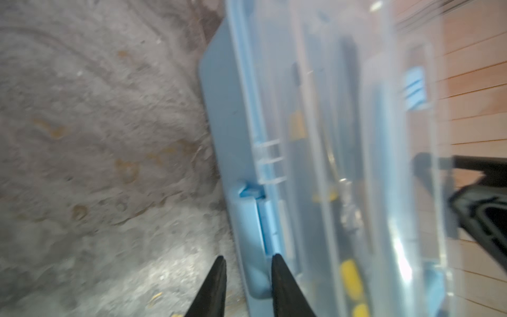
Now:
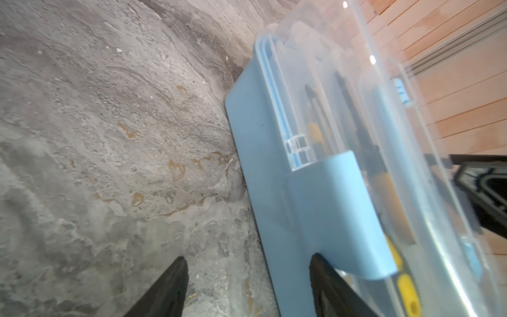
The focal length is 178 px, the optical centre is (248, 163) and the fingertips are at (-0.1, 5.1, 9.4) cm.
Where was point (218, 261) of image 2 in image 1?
[185, 259]
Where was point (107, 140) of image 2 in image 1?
[21, 144]
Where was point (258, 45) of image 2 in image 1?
[230, 0]
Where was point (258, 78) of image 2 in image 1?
[230, 49]
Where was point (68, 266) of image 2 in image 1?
[4, 296]
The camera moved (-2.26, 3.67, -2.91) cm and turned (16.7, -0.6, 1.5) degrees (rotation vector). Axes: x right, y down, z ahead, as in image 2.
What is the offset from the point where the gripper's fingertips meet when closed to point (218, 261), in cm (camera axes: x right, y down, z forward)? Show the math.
In image 1: (185, 259)
Lens distortion: small
With the camera's turn undone = (185, 259) rotated by (-16.7, 0.6, -1.5) degrees = (176, 343)
Disparity in y = 343 − 261 = 82 px
Pixels from centre = 343 − 163 = 180 px
Depth = (focal length × move down − pixels from centre × move ahead) / disparity = (178 × 3.67 − 180 × (-2.91)) / 82 = (653.26 − (-523.8)) / 82 = 1177.06 / 82 = 14.4 cm
Right of the camera ≈ -2.5 cm
Down from the camera ≈ 7.4 cm
From the fingertips = (right, down, depth) − fingertips = (-2.5, 7.4, 14.4) − (-0.1, 5.1, 9.4) = (-2.4, 2.3, 5.0) cm
If I closed now, would that point be between the fingertips? no
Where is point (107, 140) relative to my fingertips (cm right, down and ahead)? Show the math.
In image 1: (21, 144)
Lens distortion: small
With the camera's turn undone = (21, 144) rotated by (-16.7, 0.6, -1.5) degrees = (22, 202)
Disparity in x = 22 − 107 = -85 px
Pixels from centre = 22 − 248 = -226 px
Depth = (focal length × move right − pixels from centre × move ahead) / disparity = (178 × (-2.26) − (-226) × (-2.91)) / (-85) = (-402.28 − 657.66) / (-85) = -1059.94 / (-85) = 12.5 cm
Right of the camera = (x − centre x) × depth / focal length = (107 − 248) × 12.5 / 178 = -9.9 cm
Down from the camera = (y − centre y) × depth / focal length = (140 − 163) × 12.5 / 178 = -1.6 cm
From the fingertips = (right, down, depth) − fingertips = (-9.9, -1.6, 12.5) − (-0.1, 5.1, 9.4) = (-9.8, -6.7, 3.1) cm
If I closed now, would that point be between the fingertips? no
